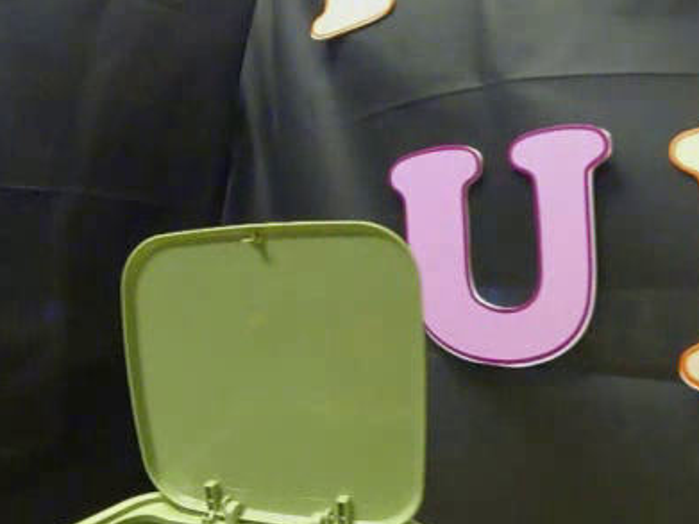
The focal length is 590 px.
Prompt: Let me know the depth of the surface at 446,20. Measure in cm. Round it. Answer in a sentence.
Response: The surface at 446,20 lies at roughly 75 cm from the camera.

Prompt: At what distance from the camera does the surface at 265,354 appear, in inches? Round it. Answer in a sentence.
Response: Measured from the camera, the surface at 265,354 is 13 in away.

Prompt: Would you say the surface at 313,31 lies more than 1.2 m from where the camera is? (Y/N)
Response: N

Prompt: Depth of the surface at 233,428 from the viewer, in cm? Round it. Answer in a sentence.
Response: The range from the camera to the surface at 233,428 is 33 cm.

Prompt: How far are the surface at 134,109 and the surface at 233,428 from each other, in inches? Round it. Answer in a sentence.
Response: The vector from the surface at 134,109 to the surface at 233,428 has a length of 29 in.

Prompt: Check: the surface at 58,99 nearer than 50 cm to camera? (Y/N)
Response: N

